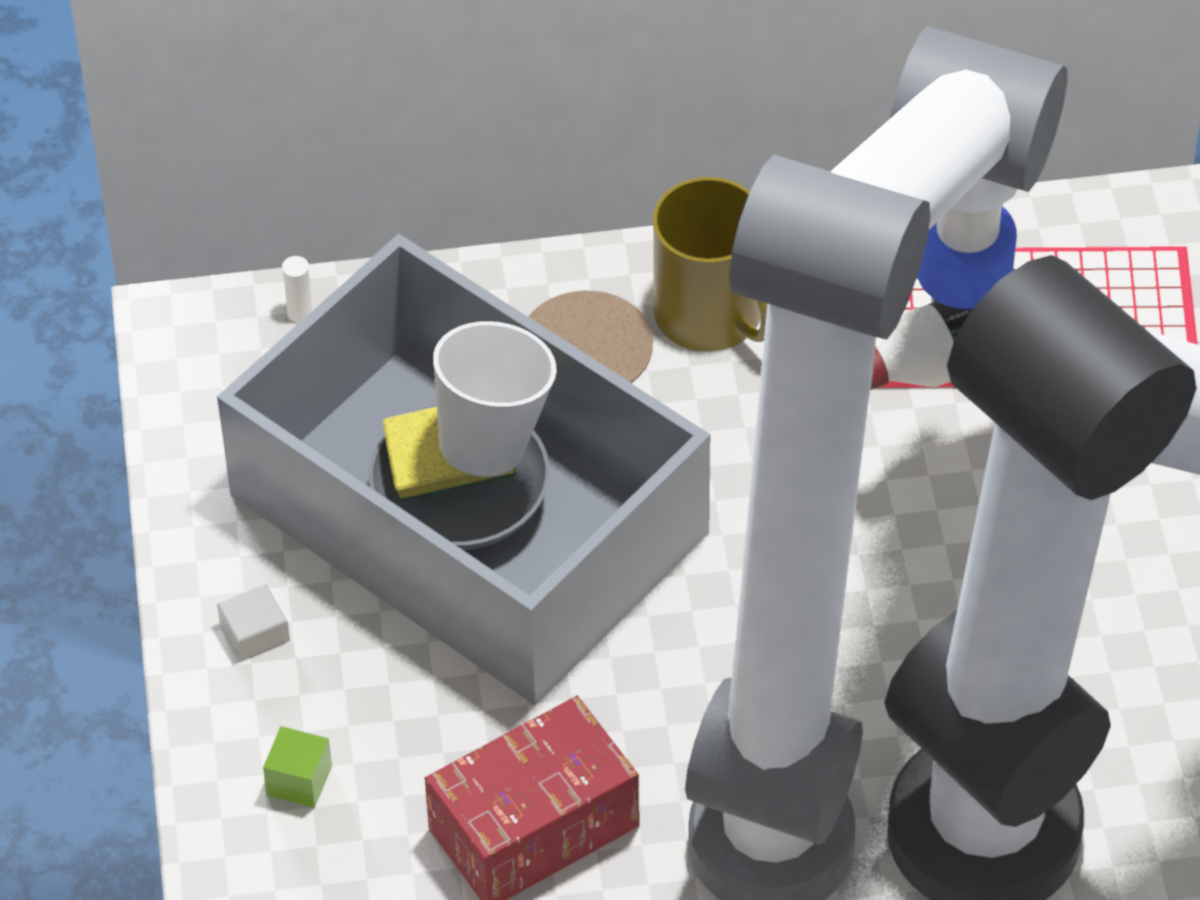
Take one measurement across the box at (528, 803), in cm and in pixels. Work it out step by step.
Actual size ~ 14.3 cm
Opposite edges: (444, 850), (621, 752)
Size in the image = sqrt((621 - 444)**2 + (850 - 752)**2) = 202 px
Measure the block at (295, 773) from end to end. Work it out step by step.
Actual size ~ 5.0 cm
Opposite edges: (288, 800), (306, 732)
Size in the image = sqrt((306 - 288)**2 + (800 - 732)**2) = 70 px
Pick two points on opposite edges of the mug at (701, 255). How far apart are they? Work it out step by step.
Actual size ~ 13.2 cm
Opposite edges: (689, 180), (717, 350)
Size in the image = sqrt((717 - 689)**2 + (350 - 180)**2) = 172 px
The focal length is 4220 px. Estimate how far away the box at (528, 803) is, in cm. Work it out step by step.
Distance from the camera = focal length * actual size / size in the image = 4220 * 14.3 / 202 = 298.7 cm
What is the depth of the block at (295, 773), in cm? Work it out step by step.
Distance from the camera = focal length * actual size / size in the image = 4220 * 5.0 / 70 = 301.4 cm
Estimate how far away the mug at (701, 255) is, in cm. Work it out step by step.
Distance from the camera = focal length * actual size / size in the image = 4220 * 13.2 / 172 = 323.9 cm
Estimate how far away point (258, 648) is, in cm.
306.5
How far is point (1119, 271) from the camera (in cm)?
325.7
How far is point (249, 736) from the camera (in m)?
3.026
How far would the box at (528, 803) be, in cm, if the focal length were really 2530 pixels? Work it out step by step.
Distance from the camera = focal length * actual size / size in the image = 2530 * 14.3 / 202 = 179.1 cm
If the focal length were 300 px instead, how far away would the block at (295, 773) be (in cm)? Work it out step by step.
Distance from the camera = focal length * actual size / size in the image = 300 * 5.0 / 70 = 21.4 cm
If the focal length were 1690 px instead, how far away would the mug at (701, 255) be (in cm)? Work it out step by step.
Distance from the camera = focal length * actual size / size in the image = 1690 * 13.2 / 172 = 129.7 cm
